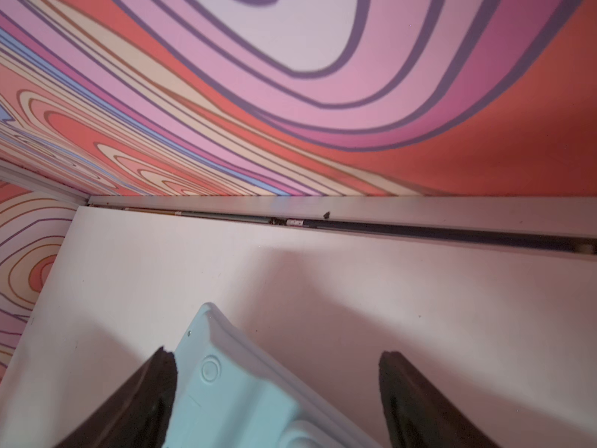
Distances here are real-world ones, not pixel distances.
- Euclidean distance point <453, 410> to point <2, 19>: 292 millimeters
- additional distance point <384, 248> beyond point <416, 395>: 100 millimeters
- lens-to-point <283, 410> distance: 120 millimeters
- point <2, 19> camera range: 145 millimeters
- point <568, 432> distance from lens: 111 millimeters
